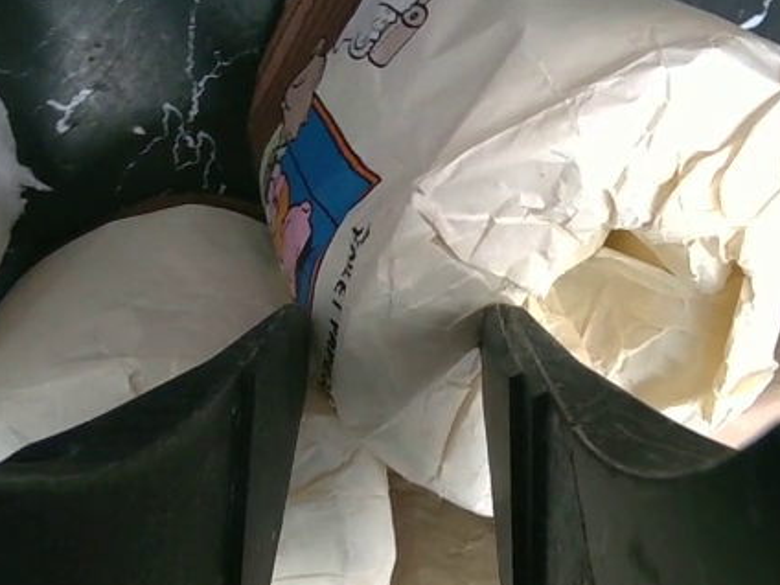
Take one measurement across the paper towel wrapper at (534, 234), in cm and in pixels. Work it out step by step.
Actual size ≈ 14.8 cm
Edge pixels: (254, 99), (773, 349)
Size in pixels = √((773 − 254)² + (349 − 99)²) = 576 px
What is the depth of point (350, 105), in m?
0.15
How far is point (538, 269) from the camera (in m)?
0.13
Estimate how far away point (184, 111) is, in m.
0.22
